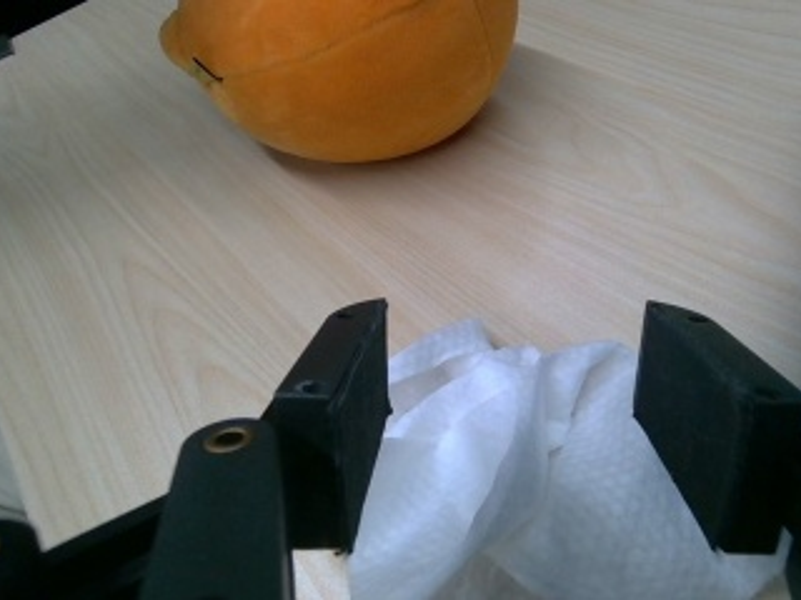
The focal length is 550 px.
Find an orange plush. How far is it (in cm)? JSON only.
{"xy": [351, 81], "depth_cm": 19.5}
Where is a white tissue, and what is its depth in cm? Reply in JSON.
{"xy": [524, 506], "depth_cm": 13.0}
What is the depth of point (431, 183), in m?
0.235
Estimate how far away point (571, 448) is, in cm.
13.7
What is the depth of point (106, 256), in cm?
25.1
